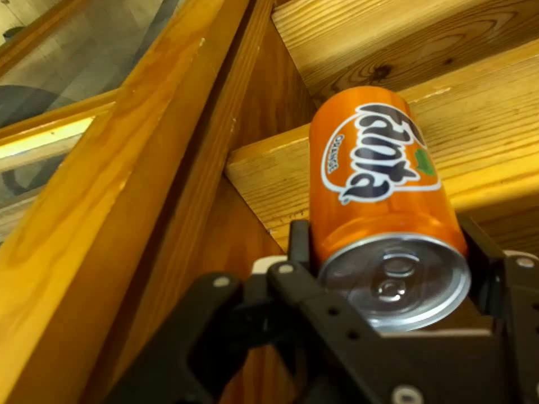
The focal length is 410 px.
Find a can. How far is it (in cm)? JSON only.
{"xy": [387, 236], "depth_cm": 13.4}
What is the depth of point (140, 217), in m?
0.185
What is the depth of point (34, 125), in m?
0.330
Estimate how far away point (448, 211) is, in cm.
15.1
